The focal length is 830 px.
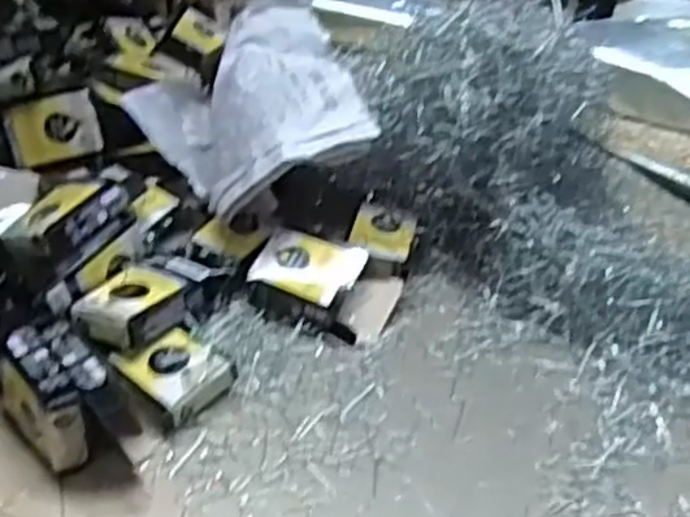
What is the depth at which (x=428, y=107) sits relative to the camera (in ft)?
1.92

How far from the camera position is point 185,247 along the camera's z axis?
23.23 inches

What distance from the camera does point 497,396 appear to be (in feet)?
1.74

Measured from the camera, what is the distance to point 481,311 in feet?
1.94

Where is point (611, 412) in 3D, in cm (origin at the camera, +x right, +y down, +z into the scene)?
(16.8, 9.7, 52.0)

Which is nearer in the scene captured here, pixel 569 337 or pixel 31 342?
pixel 31 342

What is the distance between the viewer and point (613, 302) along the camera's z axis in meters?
0.56

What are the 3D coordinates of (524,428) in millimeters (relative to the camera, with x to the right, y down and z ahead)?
(111, 105, 510)

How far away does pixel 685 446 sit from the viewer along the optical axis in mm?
503

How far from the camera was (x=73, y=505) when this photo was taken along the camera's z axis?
18.02 inches

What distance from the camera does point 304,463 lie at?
1.598 feet

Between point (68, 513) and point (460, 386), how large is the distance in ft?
0.81

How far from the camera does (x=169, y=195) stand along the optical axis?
63.1 cm

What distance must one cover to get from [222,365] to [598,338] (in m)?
0.25

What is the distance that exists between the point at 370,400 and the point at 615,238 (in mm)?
205

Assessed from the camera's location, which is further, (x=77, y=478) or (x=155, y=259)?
(x=155, y=259)

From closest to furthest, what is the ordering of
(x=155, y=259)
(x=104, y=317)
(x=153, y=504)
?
(x=153, y=504) < (x=104, y=317) < (x=155, y=259)

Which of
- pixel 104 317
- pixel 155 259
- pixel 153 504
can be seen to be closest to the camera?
pixel 153 504

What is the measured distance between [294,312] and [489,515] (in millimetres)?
190

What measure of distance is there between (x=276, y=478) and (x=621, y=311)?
0.843 ft

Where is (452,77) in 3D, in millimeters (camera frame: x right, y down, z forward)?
(74, -124, 566)

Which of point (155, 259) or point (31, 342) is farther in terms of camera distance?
point (155, 259)

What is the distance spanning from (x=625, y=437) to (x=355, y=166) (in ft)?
0.94
